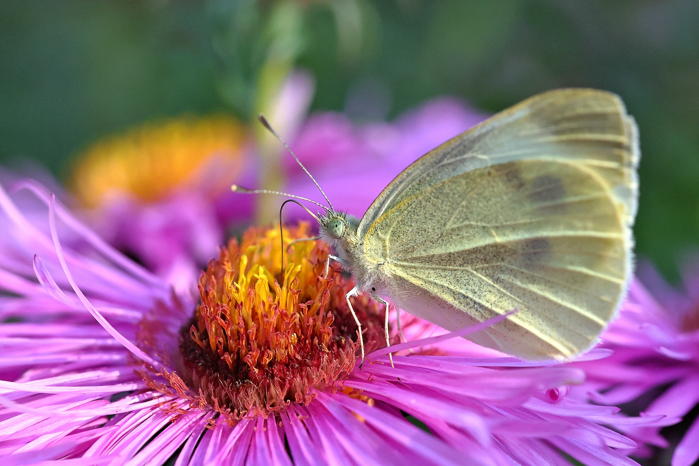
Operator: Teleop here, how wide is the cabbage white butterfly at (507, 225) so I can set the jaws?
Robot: 2.5 centimeters
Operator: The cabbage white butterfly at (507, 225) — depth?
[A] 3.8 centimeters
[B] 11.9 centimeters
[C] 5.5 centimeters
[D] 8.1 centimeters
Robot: [D] 8.1 centimeters
